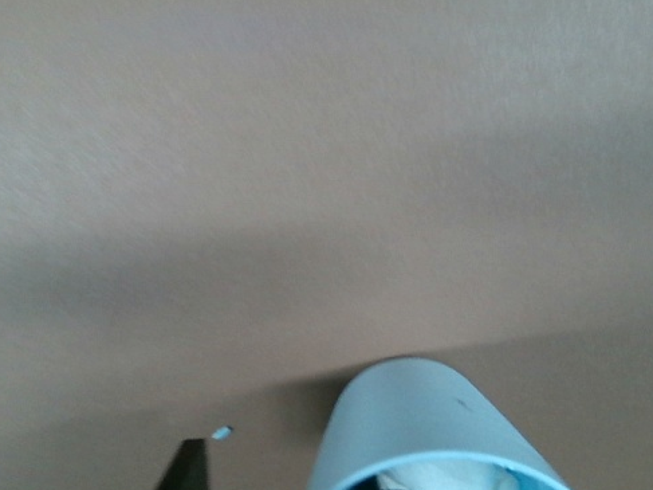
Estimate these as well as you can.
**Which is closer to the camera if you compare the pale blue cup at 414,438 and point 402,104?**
The pale blue cup at 414,438 is closest.

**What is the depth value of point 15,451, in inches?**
It's 8.1 in away.

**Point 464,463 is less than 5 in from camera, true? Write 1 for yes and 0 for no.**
0

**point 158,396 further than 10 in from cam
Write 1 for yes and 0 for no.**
0

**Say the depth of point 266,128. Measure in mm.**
It's about 180 mm away.

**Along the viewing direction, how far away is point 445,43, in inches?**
That's 6.8 in.

